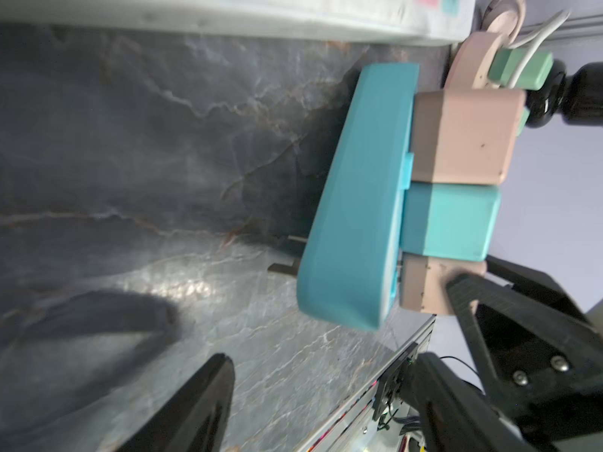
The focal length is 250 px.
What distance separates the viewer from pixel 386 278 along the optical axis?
3.40 inches

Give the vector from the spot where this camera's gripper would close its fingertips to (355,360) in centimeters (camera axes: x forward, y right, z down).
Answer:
(16.6, 5.0, 8.2)

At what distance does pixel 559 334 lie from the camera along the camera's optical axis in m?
0.116

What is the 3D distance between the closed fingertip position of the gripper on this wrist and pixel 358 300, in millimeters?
30

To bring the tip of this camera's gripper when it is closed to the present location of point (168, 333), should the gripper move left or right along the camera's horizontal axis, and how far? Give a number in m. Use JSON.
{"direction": "left", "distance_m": 0.057}

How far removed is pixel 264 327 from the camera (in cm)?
13.9

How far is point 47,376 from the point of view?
7.6 centimetres

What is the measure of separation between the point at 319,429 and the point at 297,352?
0.389 feet

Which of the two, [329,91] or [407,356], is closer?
[329,91]

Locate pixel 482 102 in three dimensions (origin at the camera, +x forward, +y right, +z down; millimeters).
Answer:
(106, 80, -51)

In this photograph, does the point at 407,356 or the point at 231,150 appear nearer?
the point at 231,150

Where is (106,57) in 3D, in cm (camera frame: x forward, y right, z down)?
(6.7, -4.9, -4.0)

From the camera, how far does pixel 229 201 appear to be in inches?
4.08

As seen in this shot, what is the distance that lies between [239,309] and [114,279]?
5.5cm

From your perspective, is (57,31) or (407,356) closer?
(57,31)

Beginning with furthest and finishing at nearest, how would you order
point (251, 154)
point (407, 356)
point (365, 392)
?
1. point (407, 356)
2. point (365, 392)
3. point (251, 154)

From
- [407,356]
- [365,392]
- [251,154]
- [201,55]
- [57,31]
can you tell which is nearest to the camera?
[57,31]

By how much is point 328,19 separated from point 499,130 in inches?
3.42

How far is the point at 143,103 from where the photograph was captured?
2.94 inches

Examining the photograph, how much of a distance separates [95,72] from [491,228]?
0.162 metres

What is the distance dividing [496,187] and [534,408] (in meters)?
0.117

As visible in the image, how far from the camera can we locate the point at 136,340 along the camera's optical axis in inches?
3.59

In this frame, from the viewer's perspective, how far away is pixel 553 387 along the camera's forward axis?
0.399 feet

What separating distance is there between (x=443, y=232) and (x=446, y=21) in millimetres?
123

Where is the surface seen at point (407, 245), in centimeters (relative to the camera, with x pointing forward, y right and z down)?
(13.9, 6.0, 1.0)

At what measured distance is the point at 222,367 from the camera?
0.096 m

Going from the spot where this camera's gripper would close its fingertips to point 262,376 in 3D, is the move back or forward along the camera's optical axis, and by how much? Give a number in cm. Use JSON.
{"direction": "forward", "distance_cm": 5.4}
